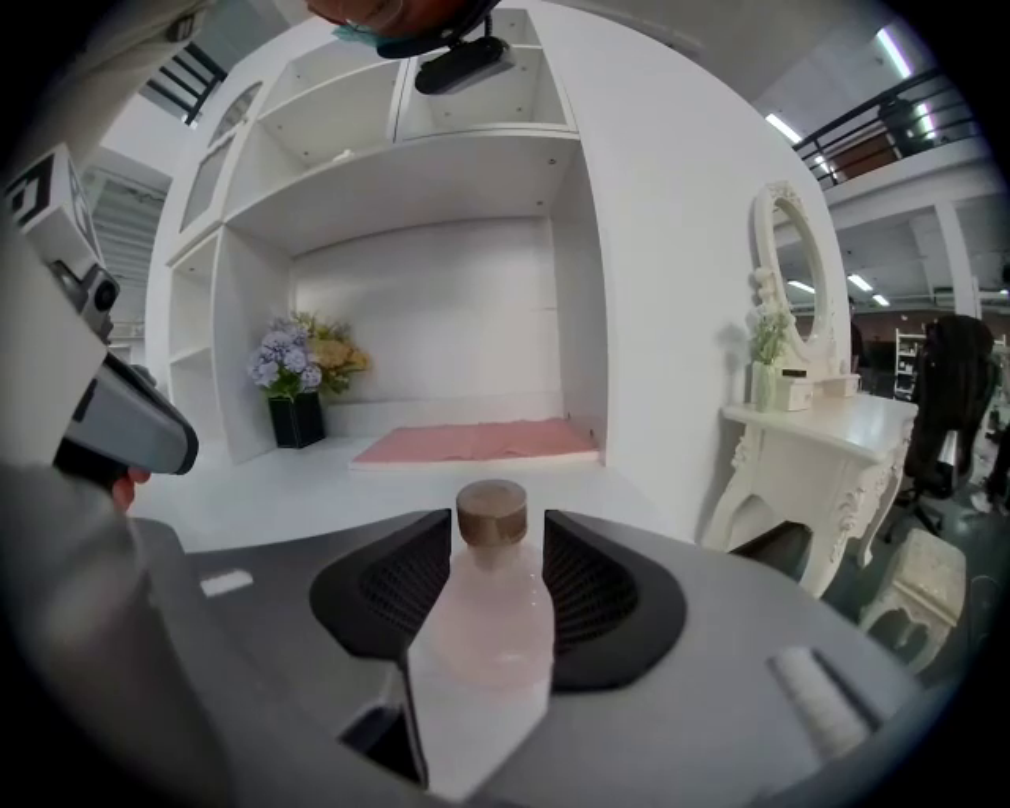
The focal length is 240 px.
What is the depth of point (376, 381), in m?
0.53
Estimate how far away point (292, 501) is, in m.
0.25
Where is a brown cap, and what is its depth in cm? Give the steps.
Location: (490, 505)
Edges: (458, 513), (526, 513)
Size in the image = 526 − 458 = 68 px
Actual size ≈ 2.8 cm
Depth = focal length × actual size / size in the image = 240 × 2.8 / 68 = 9.9 cm
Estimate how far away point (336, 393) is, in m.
0.51
